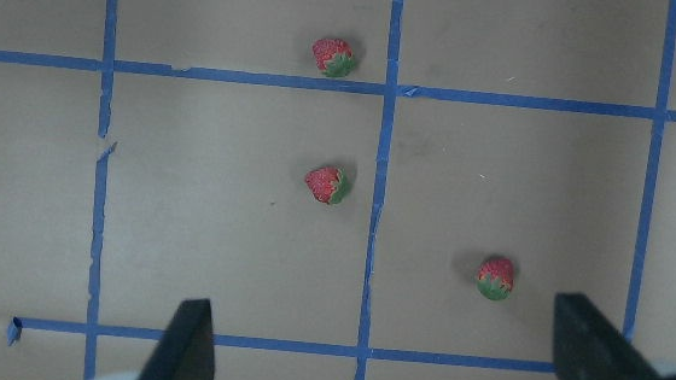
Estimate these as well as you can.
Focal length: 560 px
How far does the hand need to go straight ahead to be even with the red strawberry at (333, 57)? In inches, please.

11.8 inches

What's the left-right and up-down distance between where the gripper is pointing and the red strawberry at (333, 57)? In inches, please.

left by 0.7 inches, up by 2.7 inches

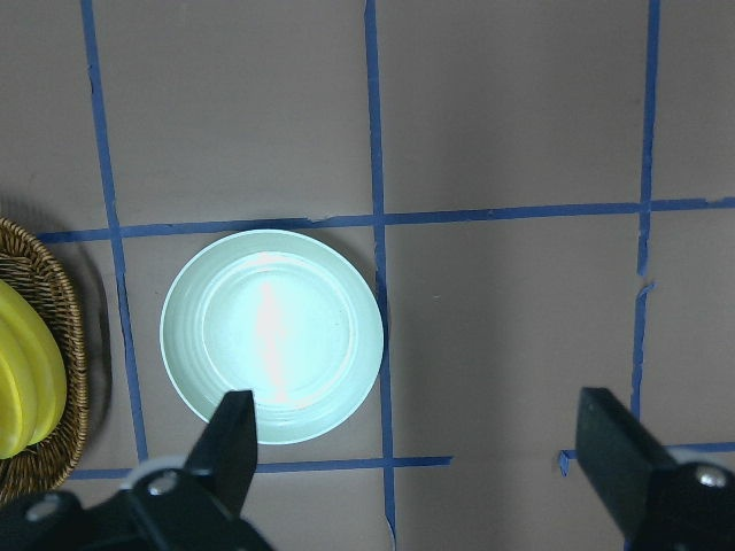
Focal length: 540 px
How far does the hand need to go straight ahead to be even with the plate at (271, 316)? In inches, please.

12.7 inches

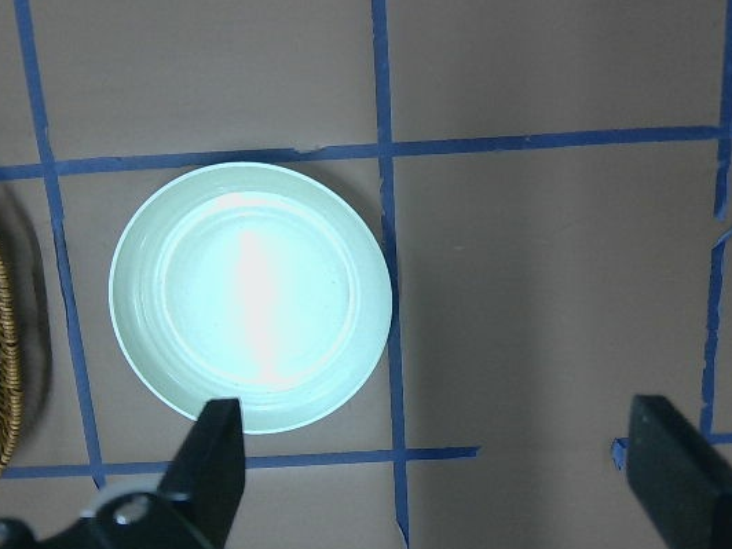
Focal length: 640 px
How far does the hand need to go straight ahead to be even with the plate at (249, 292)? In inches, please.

11.9 inches

